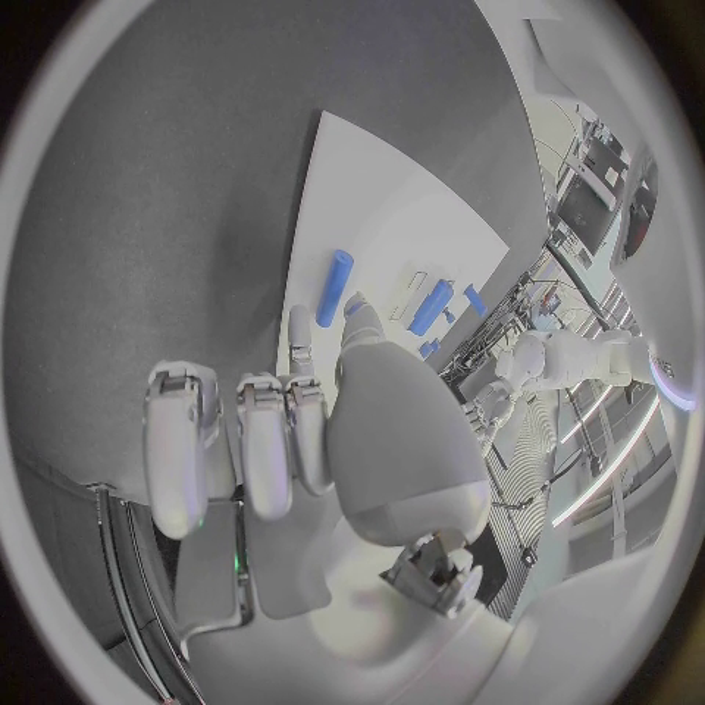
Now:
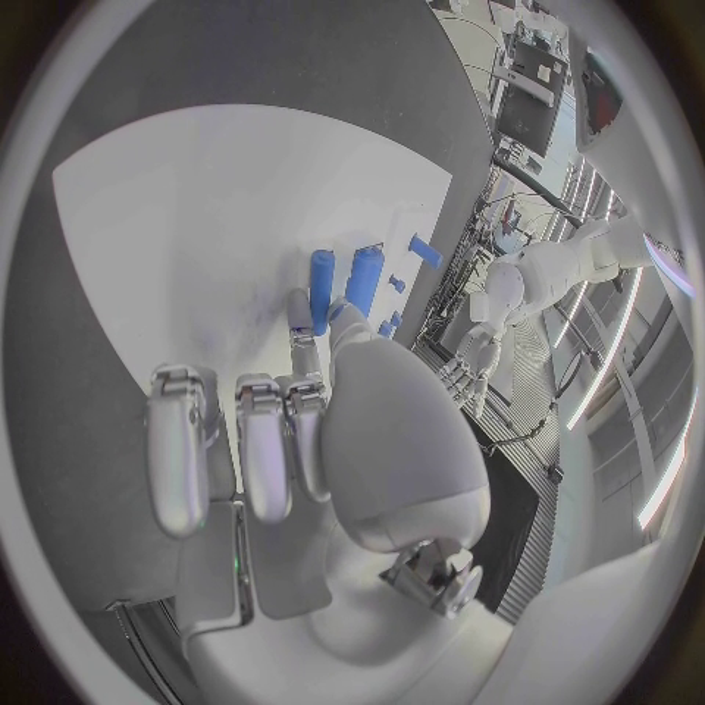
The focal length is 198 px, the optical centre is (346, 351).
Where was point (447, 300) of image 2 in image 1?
[474, 352]
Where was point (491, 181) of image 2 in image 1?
[540, 261]
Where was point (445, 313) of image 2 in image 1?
[469, 364]
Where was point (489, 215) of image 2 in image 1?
[531, 291]
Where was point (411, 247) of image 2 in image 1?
[466, 292]
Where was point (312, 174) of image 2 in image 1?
[433, 221]
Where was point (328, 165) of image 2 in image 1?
[442, 219]
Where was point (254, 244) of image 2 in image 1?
[393, 246]
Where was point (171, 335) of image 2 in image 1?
[327, 271]
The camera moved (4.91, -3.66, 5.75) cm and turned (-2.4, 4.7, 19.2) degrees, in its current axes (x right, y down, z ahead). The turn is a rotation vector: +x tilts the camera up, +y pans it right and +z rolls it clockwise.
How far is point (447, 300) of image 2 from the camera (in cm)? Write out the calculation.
Match in image 1: (474, 352)
Lens distortion: too large to triangulate
Estimated depth ≈ 79.1 cm
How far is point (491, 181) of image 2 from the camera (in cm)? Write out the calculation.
Match in image 1: (540, 261)
Lens distortion: too large to triangulate
Estimated depth ≈ 49.2 cm
